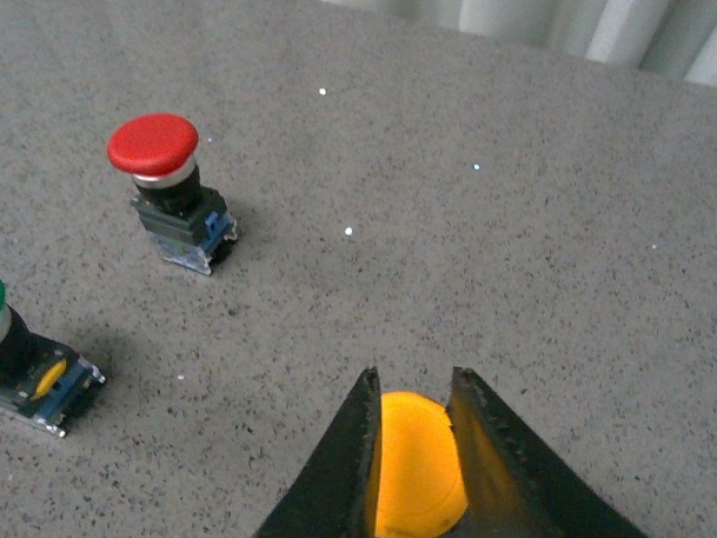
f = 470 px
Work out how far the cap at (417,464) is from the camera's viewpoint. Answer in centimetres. 12.4
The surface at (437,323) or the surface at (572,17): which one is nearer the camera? surface at (437,323)
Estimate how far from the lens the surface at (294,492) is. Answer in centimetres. 6.4
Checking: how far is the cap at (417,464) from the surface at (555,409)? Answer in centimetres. 11.6
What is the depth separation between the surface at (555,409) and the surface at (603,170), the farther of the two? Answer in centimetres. 10.0
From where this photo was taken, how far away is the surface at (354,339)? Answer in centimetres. 23.4
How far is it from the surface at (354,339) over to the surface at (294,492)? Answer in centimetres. 17.0
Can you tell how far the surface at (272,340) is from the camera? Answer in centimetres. 23.3
